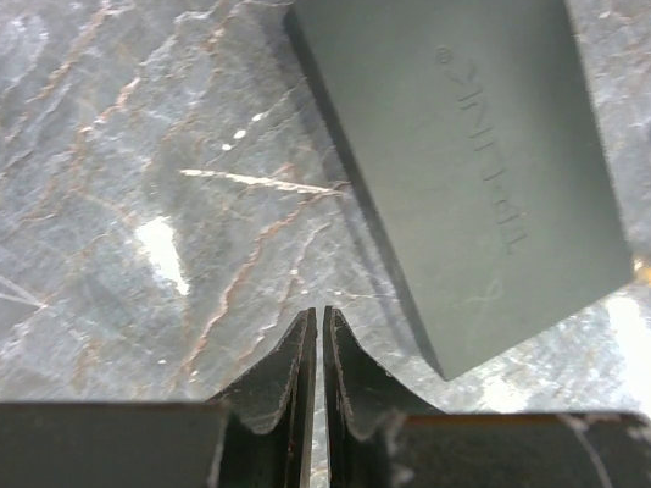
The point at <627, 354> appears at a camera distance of 25.1 centimeters.
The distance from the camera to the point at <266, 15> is 18.4 centimeters.
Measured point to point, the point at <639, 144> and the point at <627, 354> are 10.9 centimeters apart.
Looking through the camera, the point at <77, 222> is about 18.2 centimeters away.
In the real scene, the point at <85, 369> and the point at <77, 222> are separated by 6.1 centimeters, point to point.
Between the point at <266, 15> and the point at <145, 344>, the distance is 13.9 centimeters.
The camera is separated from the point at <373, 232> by 20.3 centimeters.
